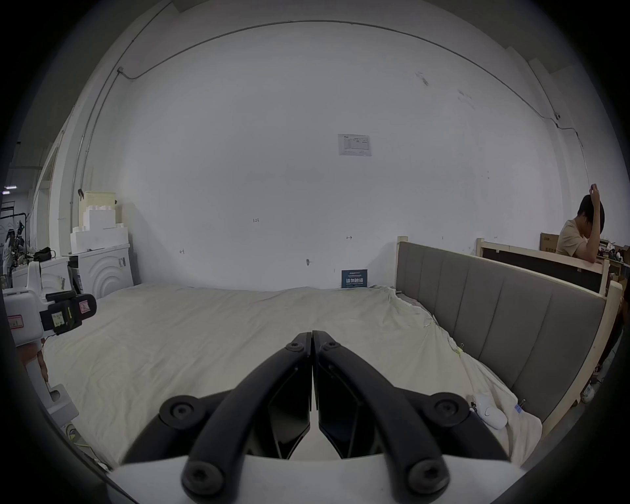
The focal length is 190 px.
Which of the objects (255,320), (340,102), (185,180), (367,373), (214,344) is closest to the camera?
(367,373)

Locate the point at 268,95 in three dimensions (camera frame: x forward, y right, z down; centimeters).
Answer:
(104.1, -34.8, -117.2)

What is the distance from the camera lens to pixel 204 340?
569 mm

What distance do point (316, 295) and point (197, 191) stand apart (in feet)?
3.665

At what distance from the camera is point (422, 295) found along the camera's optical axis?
2.522 ft

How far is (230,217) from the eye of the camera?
1173 mm

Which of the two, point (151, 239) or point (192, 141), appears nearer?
point (192, 141)

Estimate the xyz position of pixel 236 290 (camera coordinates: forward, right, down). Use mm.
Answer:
(1169, -532, 255)

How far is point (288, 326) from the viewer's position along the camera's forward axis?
715 mm

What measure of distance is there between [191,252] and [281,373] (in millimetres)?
1460

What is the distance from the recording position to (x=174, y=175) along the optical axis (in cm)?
111.8

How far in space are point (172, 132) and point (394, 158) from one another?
5.953ft

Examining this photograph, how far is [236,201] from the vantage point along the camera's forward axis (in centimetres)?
115.9

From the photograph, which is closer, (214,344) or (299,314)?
(214,344)

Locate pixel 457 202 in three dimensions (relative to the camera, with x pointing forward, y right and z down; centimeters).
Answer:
(115.6, 111.4, -39.4)

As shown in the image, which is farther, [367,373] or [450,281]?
[450,281]

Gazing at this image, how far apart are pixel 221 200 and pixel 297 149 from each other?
0.630m

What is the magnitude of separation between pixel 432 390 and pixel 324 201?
1.104 m

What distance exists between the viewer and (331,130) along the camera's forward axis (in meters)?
1.094

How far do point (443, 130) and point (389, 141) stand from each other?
56.9cm

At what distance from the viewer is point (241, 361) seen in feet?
1.606

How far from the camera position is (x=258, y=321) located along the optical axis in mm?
745

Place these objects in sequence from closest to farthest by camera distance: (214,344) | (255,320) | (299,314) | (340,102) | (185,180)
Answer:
(214,344)
(255,320)
(299,314)
(340,102)
(185,180)
